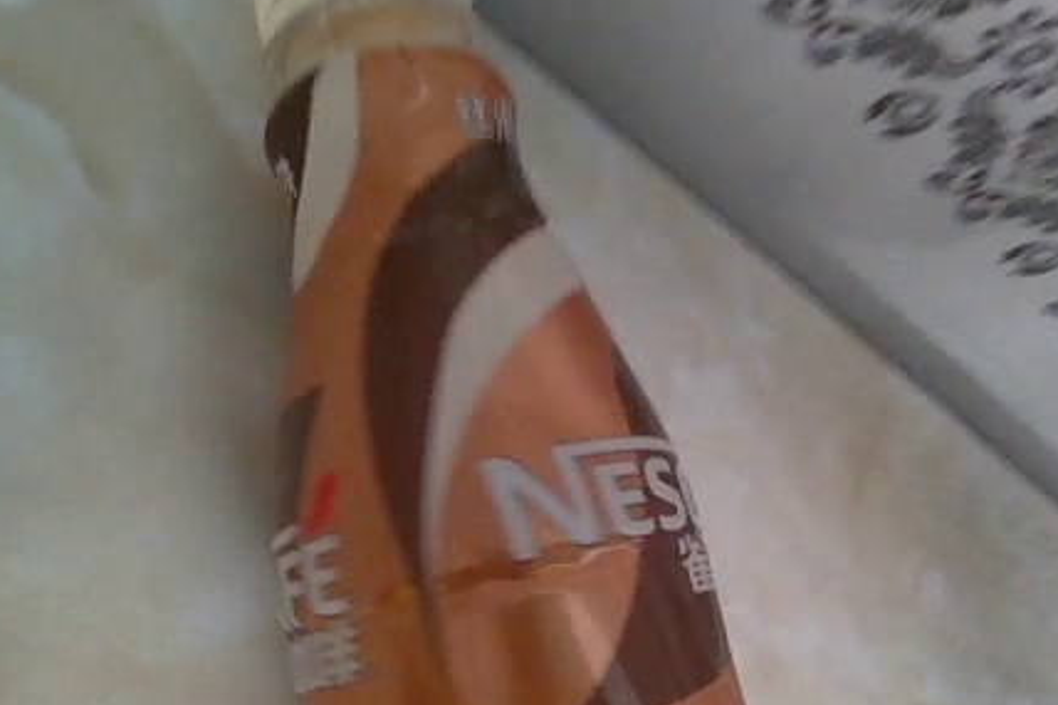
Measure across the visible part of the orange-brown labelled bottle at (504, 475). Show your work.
Real size ≈ 5.2 cm
Opposite edges: (278, 527), (666, 439)
Size in the image = √((666 − 278)² + (527 − 439)²) = 398 px
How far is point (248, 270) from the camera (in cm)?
15.2
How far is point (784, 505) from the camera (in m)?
0.230
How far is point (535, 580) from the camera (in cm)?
11.3
